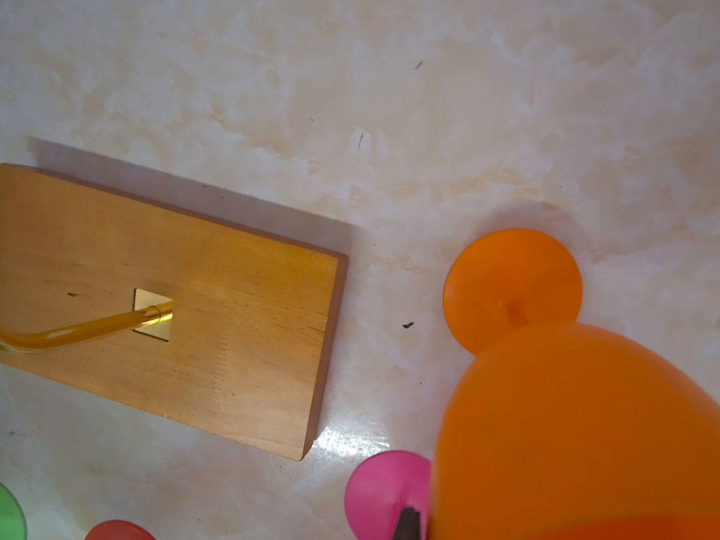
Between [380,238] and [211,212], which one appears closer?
[380,238]

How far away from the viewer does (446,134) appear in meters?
0.22

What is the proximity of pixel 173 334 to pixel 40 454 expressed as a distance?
16.9 centimetres

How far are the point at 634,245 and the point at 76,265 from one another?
0.32 meters

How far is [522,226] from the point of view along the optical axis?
211 millimetres

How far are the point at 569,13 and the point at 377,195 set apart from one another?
129 millimetres

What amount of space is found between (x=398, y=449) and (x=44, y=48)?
0.31 meters

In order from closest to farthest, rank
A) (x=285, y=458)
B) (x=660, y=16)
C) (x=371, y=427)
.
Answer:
(x=660, y=16), (x=371, y=427), (x=285, y=458)

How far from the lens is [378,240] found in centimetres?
23.5

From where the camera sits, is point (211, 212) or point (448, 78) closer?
point (448, 78)

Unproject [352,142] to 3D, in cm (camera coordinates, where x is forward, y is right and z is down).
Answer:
(23.4, -0.2, -6.6)

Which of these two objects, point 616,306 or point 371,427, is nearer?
point 616,306

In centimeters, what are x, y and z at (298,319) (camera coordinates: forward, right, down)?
(23.2, -3.3, 2.7)

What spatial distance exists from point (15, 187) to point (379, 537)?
29.9 cm

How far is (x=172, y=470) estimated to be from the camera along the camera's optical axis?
11.61 inches

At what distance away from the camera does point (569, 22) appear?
0.20 meters

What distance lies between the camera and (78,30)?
0.27 metres

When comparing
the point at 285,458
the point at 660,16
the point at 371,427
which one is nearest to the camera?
the point at 660,16

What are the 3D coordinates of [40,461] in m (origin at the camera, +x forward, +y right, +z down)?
(0.327, -0.233, 0.134)

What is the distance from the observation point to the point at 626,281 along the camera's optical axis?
19.8 cm

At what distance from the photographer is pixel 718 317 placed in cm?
18.6

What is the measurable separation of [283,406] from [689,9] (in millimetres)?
288

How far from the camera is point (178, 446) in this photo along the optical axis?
11.46 inches
